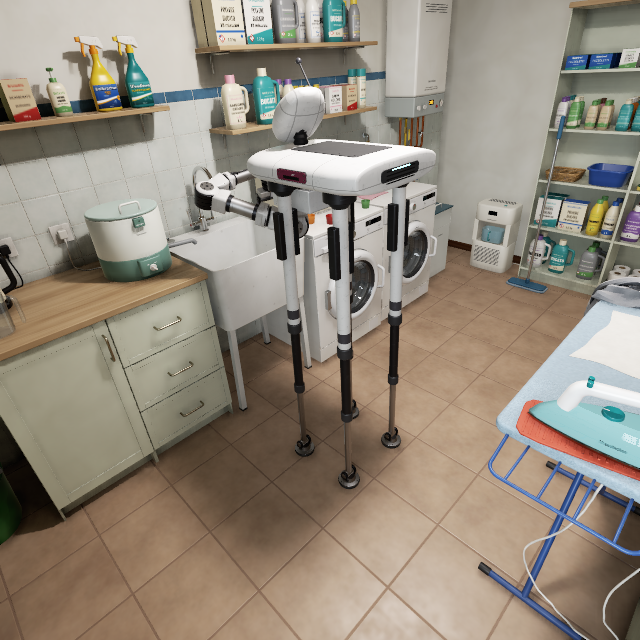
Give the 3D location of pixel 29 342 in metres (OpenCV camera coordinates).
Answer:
(-1.004, 0.078, 1.459)

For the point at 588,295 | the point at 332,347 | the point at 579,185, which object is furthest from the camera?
the point at 588,295

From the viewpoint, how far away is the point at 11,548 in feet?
5.672

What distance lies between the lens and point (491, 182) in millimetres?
3642

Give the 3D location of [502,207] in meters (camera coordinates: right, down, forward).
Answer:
(1.454, -0.896, 3.363)

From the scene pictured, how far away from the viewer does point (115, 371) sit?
173.3cm

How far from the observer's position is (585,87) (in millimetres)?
2907

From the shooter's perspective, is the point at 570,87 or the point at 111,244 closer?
the point at 111,244

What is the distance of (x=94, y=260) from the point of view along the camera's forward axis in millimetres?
2064

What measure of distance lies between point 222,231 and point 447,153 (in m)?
2.446

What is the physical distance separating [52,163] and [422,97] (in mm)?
2408

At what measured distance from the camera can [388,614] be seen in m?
1.444

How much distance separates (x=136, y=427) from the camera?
1.895 metres

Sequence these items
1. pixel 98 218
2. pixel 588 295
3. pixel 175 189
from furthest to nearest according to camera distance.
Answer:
1. pixel 588 295
2. pixel 175 189
3. pixel 98 218

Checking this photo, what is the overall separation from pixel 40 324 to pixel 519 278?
3343 millimetres

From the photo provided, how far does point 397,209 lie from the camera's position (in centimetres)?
145.6

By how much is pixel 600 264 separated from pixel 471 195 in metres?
1.194

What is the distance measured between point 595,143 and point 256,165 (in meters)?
2.802

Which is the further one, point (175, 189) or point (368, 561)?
point (175, 189)

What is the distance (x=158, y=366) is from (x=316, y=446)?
0.847m

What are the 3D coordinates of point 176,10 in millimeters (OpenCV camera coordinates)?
(-664, -1433, 1954)

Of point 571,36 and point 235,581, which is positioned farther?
point 571,36

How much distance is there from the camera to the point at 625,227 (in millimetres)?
2887
